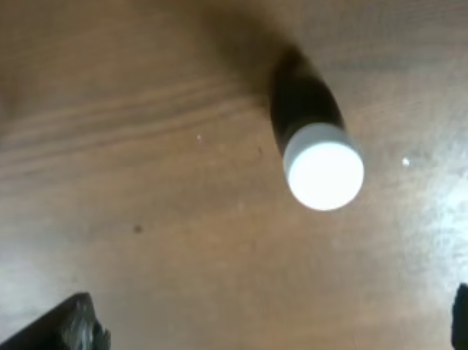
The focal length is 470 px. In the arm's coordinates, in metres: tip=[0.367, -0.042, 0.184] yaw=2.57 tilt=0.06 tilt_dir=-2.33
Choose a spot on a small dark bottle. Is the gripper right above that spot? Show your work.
Small dark bottle: pixel (314, 149)
Spot straight below the gripper: (254, 87)
Offset right in the image ≈ 0.022 m
Offset up in the image ≈ 0.003 m
Image right, in the arm's axes = (cos(yaw), sin(yaw)) = (cos(2.57), sin(2.57)) = (-0.841, 0.541)
Image up, in the arm's axes = (-sin(yaw), cos(yaw)) = (-0.541, -0.841)
Move = offset right × image right + offset up × image up = 0.022 × (-0.841, 0.541) + 0.003 × (-0.541, -0.841) = (-0.020, 0.009) m
New position = tip + move = (0.367, -0.042) + (-0.020, 0.009) = (0.347, -0.033) m
Distance to move = √((-0.020)² + 0.009²) = 0.022 m
Lined up (within 0.02 m)? 0.022 ≥ 0.02, so no
